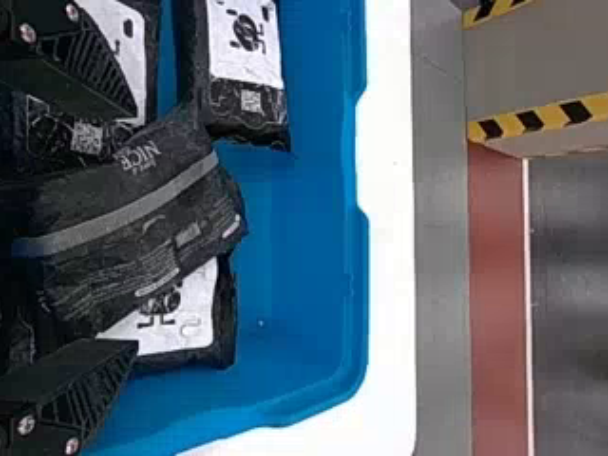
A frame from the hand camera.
Input: How far does the camera sit from point <369, 135>? Answer in a sentence.
Output: Point <369, 135> lies at roughly 0.41 metres from the camera.
Input: Compare point <574, 101> with point <546, 342>: which one is closer to the camera? Answer in a sentence.
Output: Weighing point <574, 101> against point <546, 342> for camera distance, the nearer is point <574, 101>.
Input: Which of point <361, 356> and point <441, 156> is at the greater distance from the camera? Answer in a sentence.
Output: Of point <361, 356> and point <441, 156>, the more remote from the camera is point <441, 156>.
Input: Could you estimate how far point <521, 116> is from the camera? Answer in a sentence.
Output: The camera is separated from point <521, 116> by 2.09 metres.
Input: Estimate depth: point <204, 73>. Answer in a sentence.
Output: The camera is separated from point <204, 73> by 0.24 metres.
Input: How far apart, point to point, are point <521, 116> and point <546, 342>? Answer in a sentence.
Output: In the real scene, point <521, 116> and point <546, 342> are separated by 1.98 metres, point to point.
Input: If you measured straight from point <441, 156> to point <204, 73> with a ruler, what would you get? Answer in a sentence.
Output: The distance of point <441, 156> from point <204, 73> is about 2.03 metres.
